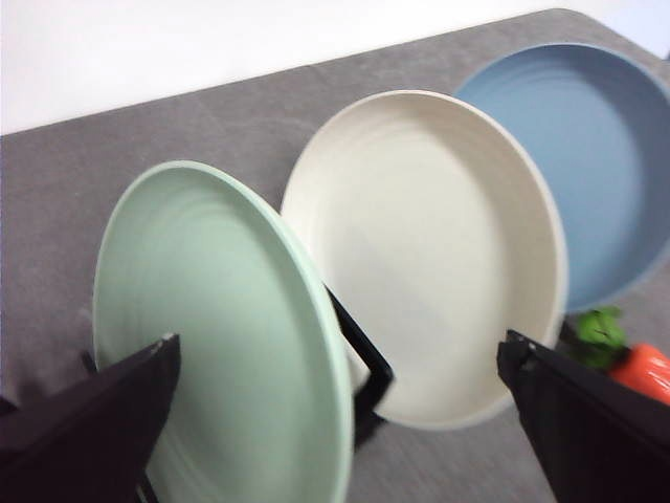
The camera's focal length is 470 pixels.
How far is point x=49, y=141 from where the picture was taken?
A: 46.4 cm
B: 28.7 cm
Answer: A
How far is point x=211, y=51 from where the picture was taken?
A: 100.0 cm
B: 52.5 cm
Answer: B
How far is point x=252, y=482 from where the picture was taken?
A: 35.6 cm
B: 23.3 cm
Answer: B
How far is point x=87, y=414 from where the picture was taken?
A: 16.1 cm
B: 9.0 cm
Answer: B
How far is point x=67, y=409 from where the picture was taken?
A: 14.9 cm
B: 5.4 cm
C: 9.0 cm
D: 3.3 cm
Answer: C
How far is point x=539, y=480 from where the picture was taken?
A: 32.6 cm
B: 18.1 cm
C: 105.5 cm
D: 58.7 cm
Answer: A
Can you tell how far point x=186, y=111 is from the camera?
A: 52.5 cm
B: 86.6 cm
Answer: A
